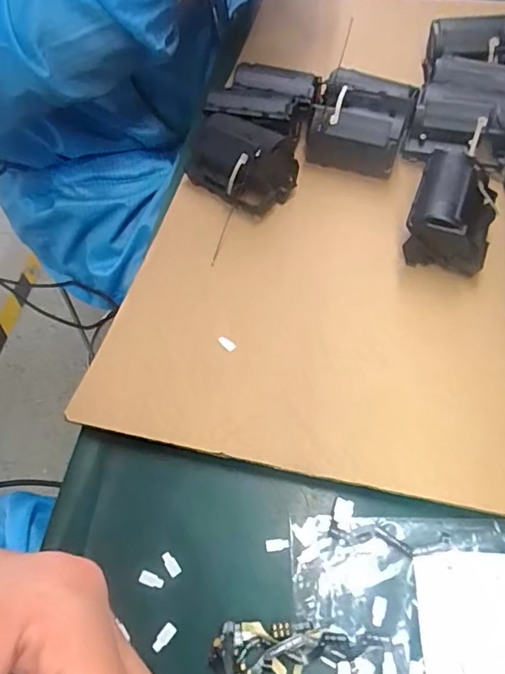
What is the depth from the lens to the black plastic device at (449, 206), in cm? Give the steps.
Opposite edges: (465, 153), (436, 265)
Real size across the view ≈ 7.3 cm
Apparent size = √((465 - 436)² + (265 - 153)²) = 116 px
Focal length ≈ 500 px
Distance = focal length × real size / apparent size = 500 × 7.3 / 116 = 31.5 cm
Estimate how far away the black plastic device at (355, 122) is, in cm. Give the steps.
Opposite edges: (370, 74), (344, 170)
Real size across the view ≈ 7.3 cm
Apparent size = √((370 - 344)² + (170 - 74)²) = 99 px
Distance = focal length × real size / apparent size = 500 × 7.3 / 99 = 36.9 cm
